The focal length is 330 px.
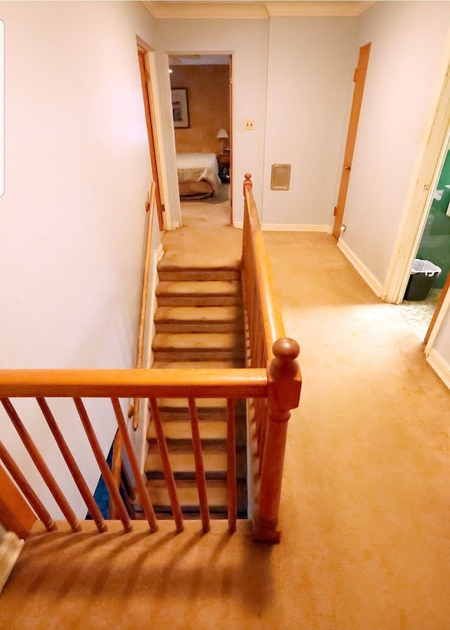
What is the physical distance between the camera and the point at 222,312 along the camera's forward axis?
130 inches

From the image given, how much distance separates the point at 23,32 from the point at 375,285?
3.05m

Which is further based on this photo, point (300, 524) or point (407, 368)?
point (407, 368)

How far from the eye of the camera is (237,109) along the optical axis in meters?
3.91

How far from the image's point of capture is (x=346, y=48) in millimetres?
3627

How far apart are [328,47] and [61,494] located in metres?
4.70

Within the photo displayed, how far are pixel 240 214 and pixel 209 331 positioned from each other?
2.02 meters

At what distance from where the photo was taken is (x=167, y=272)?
3.50 meters

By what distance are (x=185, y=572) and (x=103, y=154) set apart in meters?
2.22

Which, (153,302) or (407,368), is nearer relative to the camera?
(407,368)

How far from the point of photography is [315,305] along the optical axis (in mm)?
2969

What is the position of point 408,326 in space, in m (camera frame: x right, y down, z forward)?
(1.50, 0.09, 2.65)

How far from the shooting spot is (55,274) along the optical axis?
1488 millimetres

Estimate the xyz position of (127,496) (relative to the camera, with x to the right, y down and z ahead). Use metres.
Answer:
(-0.83, 1.55, 2.78)

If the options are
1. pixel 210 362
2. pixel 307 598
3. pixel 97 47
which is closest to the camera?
pixel 307 598

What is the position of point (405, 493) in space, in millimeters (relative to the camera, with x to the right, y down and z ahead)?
(850, 843, 1534)

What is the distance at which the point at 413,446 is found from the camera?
1738 millimetres

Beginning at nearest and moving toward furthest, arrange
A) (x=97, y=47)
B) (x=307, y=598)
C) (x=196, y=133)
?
(x=307, y=598)
(x=97, y=47)
(x=196, y=133)

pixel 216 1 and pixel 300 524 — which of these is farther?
pixel 216 1

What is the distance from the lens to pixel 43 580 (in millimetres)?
1201

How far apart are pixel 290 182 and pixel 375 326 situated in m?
2.52

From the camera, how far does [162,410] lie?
2998mm

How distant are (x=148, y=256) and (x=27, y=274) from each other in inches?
70.0
